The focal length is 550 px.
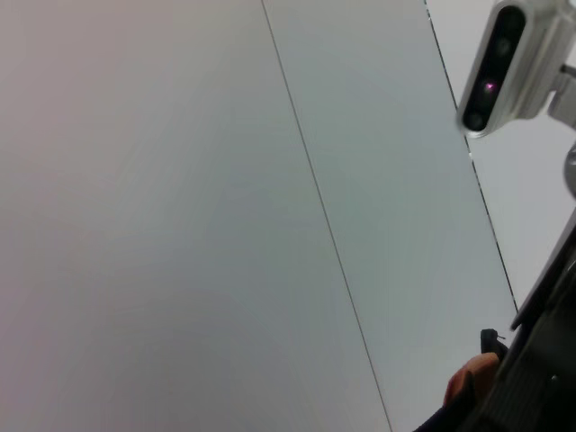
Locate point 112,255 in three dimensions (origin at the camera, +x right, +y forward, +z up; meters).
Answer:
(-0.128, 0.416, -0.028)

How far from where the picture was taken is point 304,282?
554mm

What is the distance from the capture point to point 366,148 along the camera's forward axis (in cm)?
68.0

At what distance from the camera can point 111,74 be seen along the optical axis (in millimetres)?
450

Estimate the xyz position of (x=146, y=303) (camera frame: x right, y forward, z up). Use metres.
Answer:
(-0.105, 0.427, -0.066)

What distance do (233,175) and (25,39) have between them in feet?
0.663

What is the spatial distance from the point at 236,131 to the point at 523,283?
1.932 feet

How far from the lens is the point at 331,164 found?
624 mm

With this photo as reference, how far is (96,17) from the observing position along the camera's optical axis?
452mm

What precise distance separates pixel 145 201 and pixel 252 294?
13.2 centimetres

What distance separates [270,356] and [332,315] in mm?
98

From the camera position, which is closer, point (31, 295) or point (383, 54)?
point (31, 295)

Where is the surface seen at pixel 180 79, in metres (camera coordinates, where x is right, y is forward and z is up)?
(-0.092, 0.497, 0.126)

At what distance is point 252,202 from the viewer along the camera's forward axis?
1.727 ft

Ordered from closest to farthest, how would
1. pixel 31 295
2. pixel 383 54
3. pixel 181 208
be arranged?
1. pixel 31 295
2. pixel 181 208
3. pixel 383 54

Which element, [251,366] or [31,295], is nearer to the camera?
[31,295]

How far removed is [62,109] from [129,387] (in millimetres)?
213

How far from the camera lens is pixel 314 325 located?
21.71 inches

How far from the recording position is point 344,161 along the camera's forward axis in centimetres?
64.3

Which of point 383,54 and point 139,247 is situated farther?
point 383,54

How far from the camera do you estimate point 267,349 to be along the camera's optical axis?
0.502 m

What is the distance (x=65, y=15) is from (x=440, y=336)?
55.6 cm

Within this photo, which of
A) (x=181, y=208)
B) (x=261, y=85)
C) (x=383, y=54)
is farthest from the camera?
(x=383, y=54)
